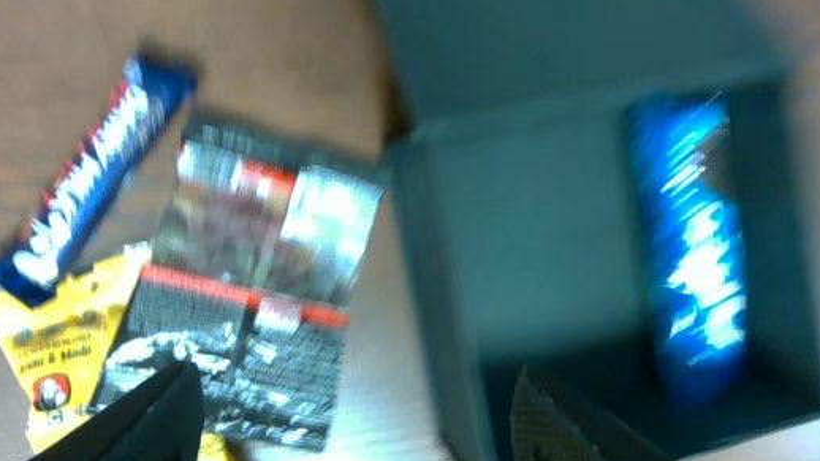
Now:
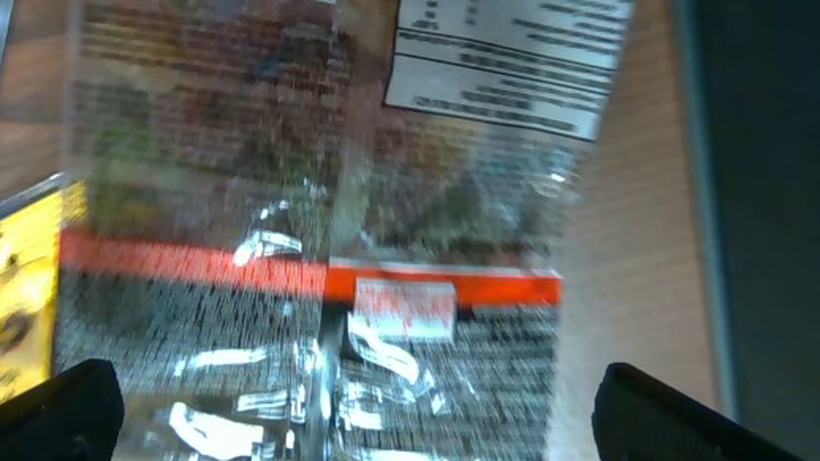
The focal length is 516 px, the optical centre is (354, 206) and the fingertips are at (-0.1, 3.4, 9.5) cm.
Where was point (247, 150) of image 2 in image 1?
[224, 244]
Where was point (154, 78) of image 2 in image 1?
[195, 212]
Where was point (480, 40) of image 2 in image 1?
[319, 214]
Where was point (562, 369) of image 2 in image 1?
[347, 354]
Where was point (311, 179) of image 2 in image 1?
[248, 256]
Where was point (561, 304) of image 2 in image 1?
[349, 324]
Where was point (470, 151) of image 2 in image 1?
[312, 257]
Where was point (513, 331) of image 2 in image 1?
[326, 331]
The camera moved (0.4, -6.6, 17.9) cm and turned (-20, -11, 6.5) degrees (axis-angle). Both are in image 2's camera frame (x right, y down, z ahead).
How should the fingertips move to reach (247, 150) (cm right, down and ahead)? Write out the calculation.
Match in image 1: (224, 244)
Lens distortion: small
Without the rotation = (224, 244) rotated by (20, 11, -6.5) degrees = (319, 71)
Shift in y = 71 - 150 = -79 px
Pixels from centre = 71 - 206 = -135 px
Depth = (focal length · move down - pixels from centre · move ahead) / shift = (516 · (-6.6) - (-135) · 17.9) / (-79) = (-3405.6 - (-2416.5)) / (-79) = -989.1 / (-79) = 12.5 cm
Right of the camera = (x - centre x) · depth / focal length = (247 - 354) · 12.5 / 516 = -2.6 cm
Down from the camera = (y - centre y) · depth / focal length = (150 - 206) · 12.5 / 516 = -1.4 cm
Offset = (right, down, depth) - fingertips = (-2.6, -1.4, 12.5) - (-0.1, 3.4, 9.5) = (-2.5, -4.8, 3.0) cm
Between the fingers? no
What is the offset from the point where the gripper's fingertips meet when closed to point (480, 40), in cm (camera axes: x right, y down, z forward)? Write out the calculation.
Match in image 1: (319, 214)
Lens distortion: small
Without the rotation = (319, 214) rotated by (20, 11, -6.5) degrees = (411, 25)
Shift in x = 411 - 480 = -69 px
Pixels from centre = 411 - 354 = 57 px
Depth = (focal length · move right - pixels from centre · move ahead) / shift = (516 · 0.4 - 57 · 17.9) / (-69) = (206.4 - 1020.3) / (-69) = -813.9 / (-69) = 11.8 cm
Right of the camera = (x - centre x) · depth / focal length = (480 - 354) · 11.8 / 516 = 2.9 cm
Down from the camera = (y - centre y) · depth / focal length = (40 - 206) · 11.8 / 516 = -3.8 cm
Offset = (right, down, depth) - fingertips = (2.9, -3.8, 11.8) - (-0.1, 3.4, 9.5) = (3.0, -7.2, 2.3) cm
Between the fingers? no
